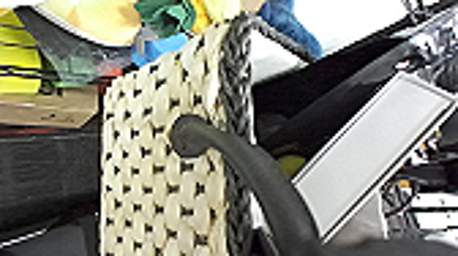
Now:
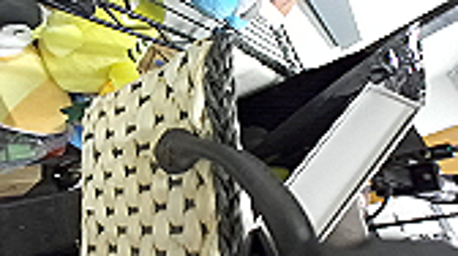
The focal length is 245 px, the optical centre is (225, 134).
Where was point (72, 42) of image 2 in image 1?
out of view
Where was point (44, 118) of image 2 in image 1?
[114, 21]
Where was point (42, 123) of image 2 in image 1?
[110, 30]
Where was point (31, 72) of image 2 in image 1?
out of view
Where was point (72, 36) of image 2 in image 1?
out of view
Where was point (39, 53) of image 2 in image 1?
out of view
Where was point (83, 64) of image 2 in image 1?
out of view
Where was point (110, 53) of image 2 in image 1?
out of view
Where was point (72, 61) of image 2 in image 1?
out of view
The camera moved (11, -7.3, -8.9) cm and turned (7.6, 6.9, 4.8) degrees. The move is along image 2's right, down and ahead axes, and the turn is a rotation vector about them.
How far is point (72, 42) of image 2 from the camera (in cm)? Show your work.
In image 1: out of view, so can't triangulate
Depth ≈ 40.1 cm
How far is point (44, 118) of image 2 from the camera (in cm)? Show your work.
In image 1: (114, 21)
Lens distortion: small
Without the rotation = (114, 21) rotated by (-7.6, -6.9, -4.8) degrees = (75, 63)
Disparity in y = 63 - 118 = -55 px
Pixels from centre = 63 - 134 = -71 px
Depth = (focal length × move down - pixels from centre × move ahead) / disparity = (245 × (-7.3) - (-71) × (-8.9)) / (-55) = (-1788.5 - 631.9) / (-55) = -2420.4 / (-55) = 44.0 cm
